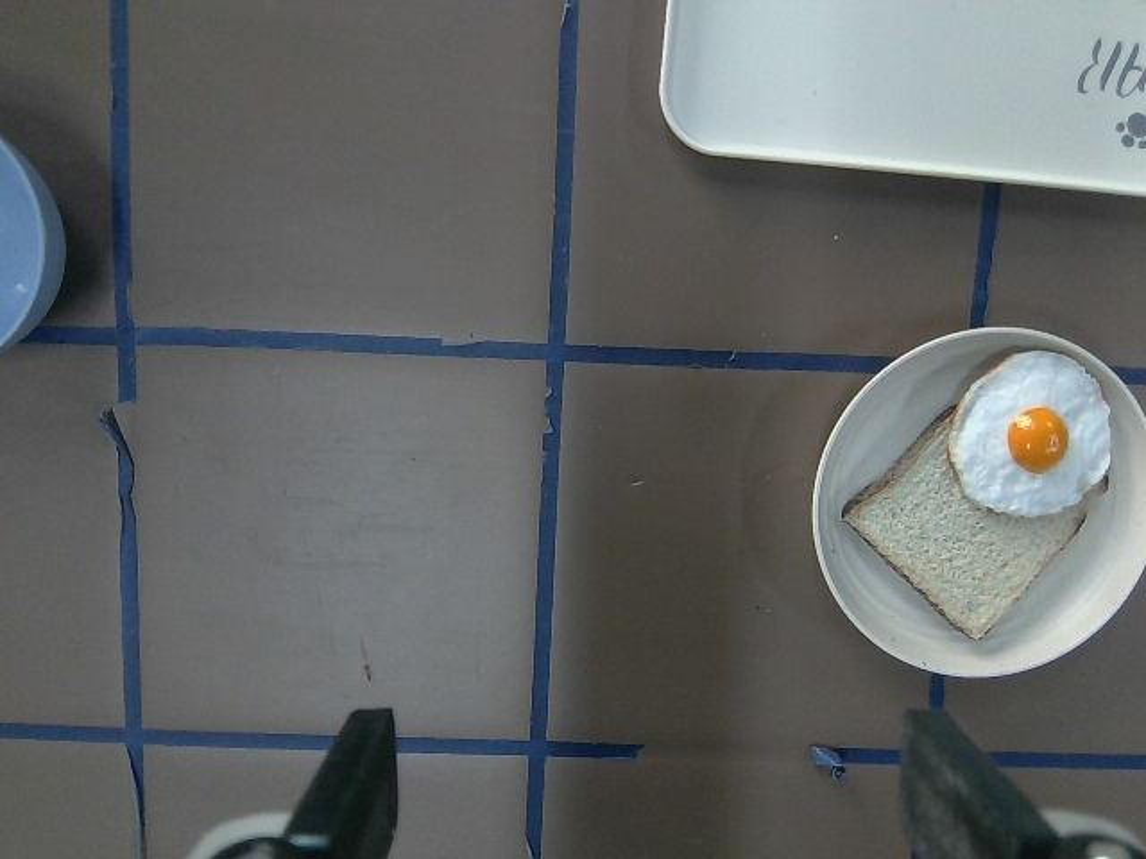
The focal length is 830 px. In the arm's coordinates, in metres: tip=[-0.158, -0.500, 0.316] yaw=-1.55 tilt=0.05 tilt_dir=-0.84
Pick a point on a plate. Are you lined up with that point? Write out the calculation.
Plate: pixel (1077, 595)
Going straight down, the gripper lands at: (584, 484)
Offset right in the picture ≈ 0.289 m
Offset up in the picture ≈ -0.071 m
Picture right, in the arm's axes = (cos(yaw), sin(yaw)) = (cos(-1.55), sin(-1.55)) = (0.021, -1.000)
Picture up, in the arm's axes = (-sin(yaw), cos(yaw)) = (1.000, 0.021)
Move = offset right × picture right + offset up × picture up = 0.289 × (0.021, -1.000) + (-0.071) × (1.000, 0.021) = (-0.065, -0.290) m
New position = tip + move = (-0.158, -0.500) + (-0.065, -0.290) = (-0.223, -0.790) m
Distance to move = √((-0.065)² + (-0.290)²) = 0.297 m
Lined up (within 0.02 m)? 0.297 ≥ 0.02, so no
